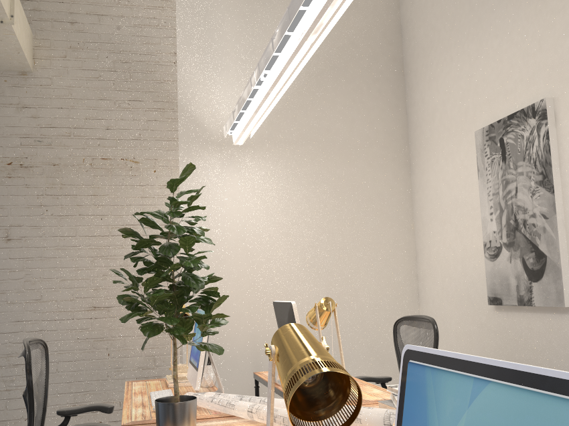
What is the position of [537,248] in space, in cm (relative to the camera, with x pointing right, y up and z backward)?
(147, -21, -346)

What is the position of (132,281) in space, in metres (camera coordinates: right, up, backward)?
(-0.60, -0.27, -2.35)

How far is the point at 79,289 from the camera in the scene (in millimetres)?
4349

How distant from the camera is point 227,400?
2.64 m

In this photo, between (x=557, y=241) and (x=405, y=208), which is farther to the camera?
(x=405, y=208)

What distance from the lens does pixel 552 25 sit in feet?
11.2

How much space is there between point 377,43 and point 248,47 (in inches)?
45.7

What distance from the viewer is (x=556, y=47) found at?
338 cm

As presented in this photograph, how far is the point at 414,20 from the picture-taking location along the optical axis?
506 centimetres

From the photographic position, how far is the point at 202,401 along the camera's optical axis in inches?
109

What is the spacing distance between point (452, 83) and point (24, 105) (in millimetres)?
3206

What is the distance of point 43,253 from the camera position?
432 cm

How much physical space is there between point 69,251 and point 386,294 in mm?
2534

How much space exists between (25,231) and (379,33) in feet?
11.0

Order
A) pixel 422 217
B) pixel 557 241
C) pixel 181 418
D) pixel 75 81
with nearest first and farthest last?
1. pixel 181 418
2. pixel 557 241
3. pixel 75 81
4. pixel 422 217

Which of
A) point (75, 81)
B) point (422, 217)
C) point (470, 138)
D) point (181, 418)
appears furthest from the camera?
point (422, 217)

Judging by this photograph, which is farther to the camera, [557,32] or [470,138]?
[470,138]

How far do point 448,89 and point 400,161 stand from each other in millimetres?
818

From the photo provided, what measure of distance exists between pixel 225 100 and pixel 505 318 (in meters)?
2.67

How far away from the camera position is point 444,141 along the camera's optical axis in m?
4.59

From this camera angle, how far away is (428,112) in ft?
15.8

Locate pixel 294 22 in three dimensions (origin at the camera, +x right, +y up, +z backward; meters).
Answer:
(0.04, 0.86, -2.69)
